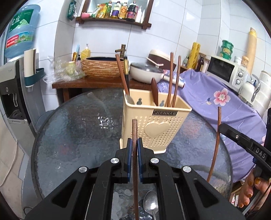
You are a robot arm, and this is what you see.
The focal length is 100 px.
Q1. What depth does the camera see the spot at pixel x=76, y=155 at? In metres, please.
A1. 0.225 metres

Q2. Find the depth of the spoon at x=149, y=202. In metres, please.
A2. 0.150 metres

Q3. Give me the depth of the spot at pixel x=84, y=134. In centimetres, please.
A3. 28.9 centimetres

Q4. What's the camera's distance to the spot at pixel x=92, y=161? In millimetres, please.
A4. 223 millimetres

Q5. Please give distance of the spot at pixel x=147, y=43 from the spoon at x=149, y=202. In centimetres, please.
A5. 123.9 centimetres

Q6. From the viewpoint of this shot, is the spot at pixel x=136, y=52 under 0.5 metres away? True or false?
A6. false

